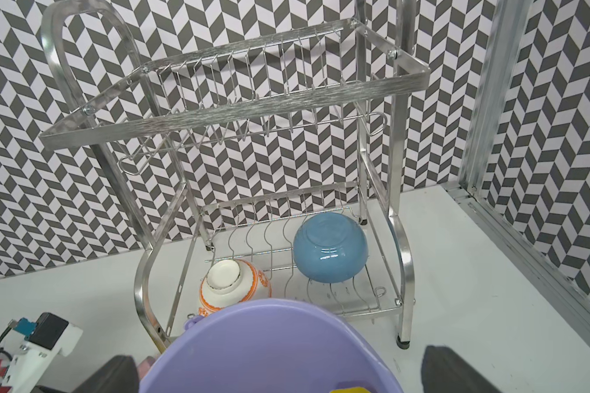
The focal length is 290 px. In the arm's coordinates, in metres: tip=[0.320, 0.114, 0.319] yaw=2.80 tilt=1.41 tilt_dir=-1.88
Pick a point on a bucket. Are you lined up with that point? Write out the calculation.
Bucket: pixel (227, 351)
Where the gripper would land, going straight down: below the image
Offset right in the image: about -0.063 m
Offset up in the image: about 0.094 m
Image right, in the arm's axes = (cos(yaw), sin(yaw)) = (cos(2.80), sin(2.80)) = (-0.942, 0.335)
Image up, in the arm's axes = (-sin(yaw), cos(yaw)) = (-0.335, -0.942)
Move = offset right * image right + offset up * image up = -0.063 * (-0.942, 0.335) + 0.094 * (-0.335, -0.942) = (0.028, -0.110) m
Goal = tip + move = (0.320, 0.114) + (0.028, -0.110) = (0.348, 0.004) m
Distance to move = sqrt(0.028^2 + (-0.110)^2) = 0.114 m
Lined up (within 0.02 m)? 0.114 >= 0.02, so no
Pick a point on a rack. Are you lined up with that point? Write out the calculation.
Rack: pixel (227, 111)
Where the gripper would land, going straight down: below the image
Offset right in the image: about -0.018 m
Offset up in the image: about 0.150 m
Image right, in the arm's axes = (cos(yaw), sin(yaw)) = (cos(2.80), sin(2.80)) = (-0.942, 0.335)
Image up, in the arm's axes = (-sin(yaw), cos(yaw)) = (-0.335, -0.942)
Move = offset right * image right + offset up * image up = -0.018 * (-0.942, 0.335) + 0.150 * (-0.335, -0.942) = (-0.033, -0.147) m
Goal = tip + move = (0.320, 0.114) + (-0.033, -0.147) = (0.287, -0.033) m
Distance to move = sqrt((-0.033)^2 + (-0.147)^2) = 0.151 m
Lined up (within 0.02 m)? 0.151 >= 0.02, so no
